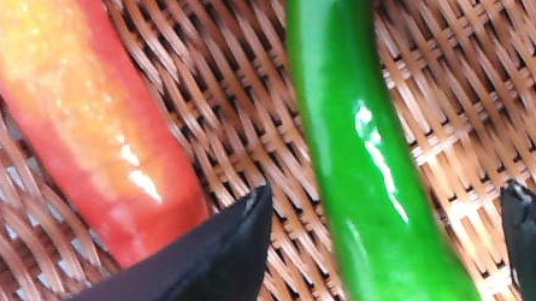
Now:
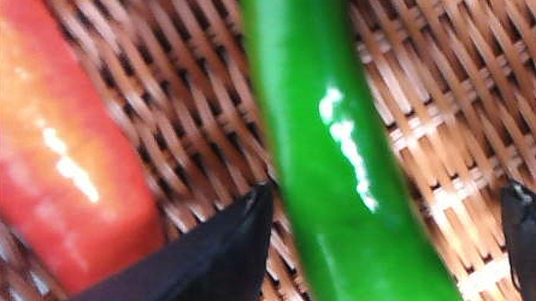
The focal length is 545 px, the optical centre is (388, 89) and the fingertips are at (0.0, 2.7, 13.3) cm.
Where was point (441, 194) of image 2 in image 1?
[458, 205]
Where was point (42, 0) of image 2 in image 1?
[119, 37]
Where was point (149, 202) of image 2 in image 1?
[202, 210]
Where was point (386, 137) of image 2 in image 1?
[409, 152]
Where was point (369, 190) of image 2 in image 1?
[397, 195]
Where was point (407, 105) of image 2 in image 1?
[426, 125]
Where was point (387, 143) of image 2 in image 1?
[410, 157]
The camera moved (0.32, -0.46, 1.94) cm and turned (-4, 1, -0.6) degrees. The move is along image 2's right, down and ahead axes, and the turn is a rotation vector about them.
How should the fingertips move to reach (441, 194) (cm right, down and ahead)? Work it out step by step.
Match in image 1: (458, 205)
Lens distortion: small
Without the rotation = (458, 205) rotated by (4, -1, 0.6) degrees = (447, 166)
Parallax in y = 166 - 194 = -28 px
Pixels from centre = 166 - 89 = 77 px
Depth = (focal length * move down - pixels from centre * move ahead) / parallax = (545 * (-0.46) - 77 * 1.94) / (-28) = (-250.7 - 149.38) / (-28) = -400.08 / (-28) = 14.3 cm
Right of the camera = (x - centre x) * depth / focal length = (441 - 388) * 14.3 / 545 = 1.4 cm
Down from the camera = (y - centre y) * depth / focal length = (194 - 89) * 14.3 / 545 = 2.8 cm
Offset = (right, down, depth) - fingertips = (1.4, 2.8, 14.3) - (0.0, 2.7, 13.3) = (1.4, 0.1, 1.0) cm
Between the fingers? maybe
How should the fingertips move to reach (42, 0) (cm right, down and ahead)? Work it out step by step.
Match in image 1: (119, 37)
Lens distortion: small
Without the rotation = (119, 37) rotated by (4, -1, 0.6) degrees = (105, -5)
Parallax in x = 105 - 42 = 63 px
Pixels from centre = 105 - 388 = -283 px
Depth = (focal length * move right - pixels from centre * move ahead) / parallax = (545 * 0.32 - (-283) * 1.94) / 63 = (174.4 - (-549.02)) / 63 = 723.42 / 63 = 11.5 cm
Right of the camera = (x - centre x) * depth / focal length = (42 - 388) * 11.5 / 545 = -7.3 cm
Down from the camera = (y - centre y) * depth / focal length = (0 - 89) * 11.5 / 545 = -1.9 cm
Offset = (right, down, depth) - fingertips = (-7.3, -1.9, 11.5) - (0.0, 2.7, 13.3) = (-7.3, -4.6, -1.8) cm
Between the fingers? no
